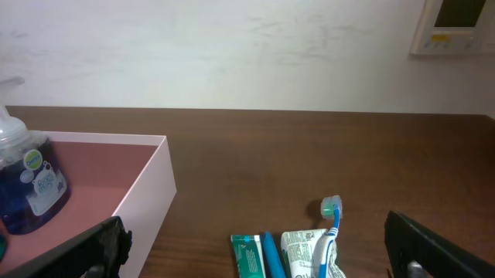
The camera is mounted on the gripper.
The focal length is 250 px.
If the photo were cut vertically halfway between the toothpaste tube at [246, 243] and the white cap at [14, 133], would the white cap at [14, 133] be on the left or right piece?
Left
Which would a vertical shutter slit moving right-to-left across the frame expose last, the toothpaste tube or the white cap at [14, 133]?
The white cap
